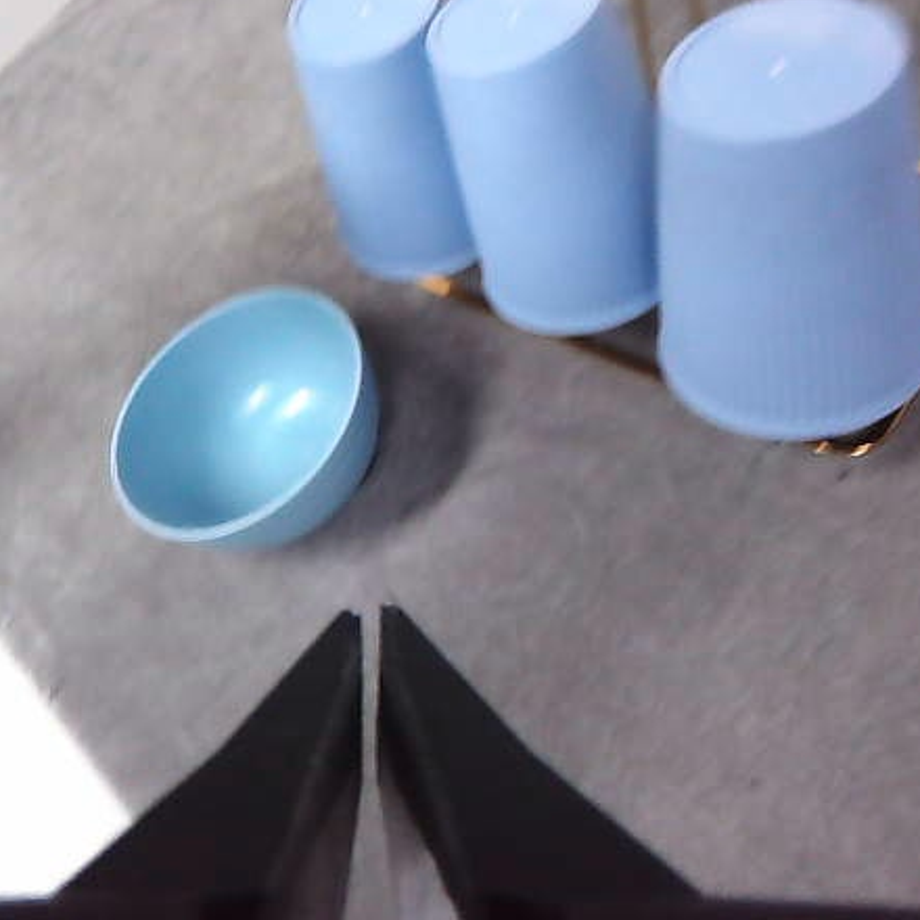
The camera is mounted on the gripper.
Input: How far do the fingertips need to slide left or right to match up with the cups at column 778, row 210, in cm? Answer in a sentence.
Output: Centering the tool tip on the cups at column 778, row 210 calls for a sideways translation of 10.2 cm to the right.
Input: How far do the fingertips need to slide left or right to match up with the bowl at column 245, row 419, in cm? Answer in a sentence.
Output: Centering the tool tip on the bowl at column 245, row 419 calls for a sideways translation of 5.6 cm to the left.
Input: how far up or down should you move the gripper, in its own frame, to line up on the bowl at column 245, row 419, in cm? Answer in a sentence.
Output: The up/down offset of the bowl at column 245, row 419 from the tool axis, in gripper coordinates, is 8.7 cm down.
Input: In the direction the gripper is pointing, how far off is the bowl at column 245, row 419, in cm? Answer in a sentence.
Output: Along the tool axis, the bowl at column 245, row 419 sits beyond the tool tip by 30.2 cm.
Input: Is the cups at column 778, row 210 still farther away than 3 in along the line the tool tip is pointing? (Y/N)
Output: Y
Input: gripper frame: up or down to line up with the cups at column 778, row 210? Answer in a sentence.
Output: In the gripper frame, the vertical direction toward the cups at column 778, row 210 is up.
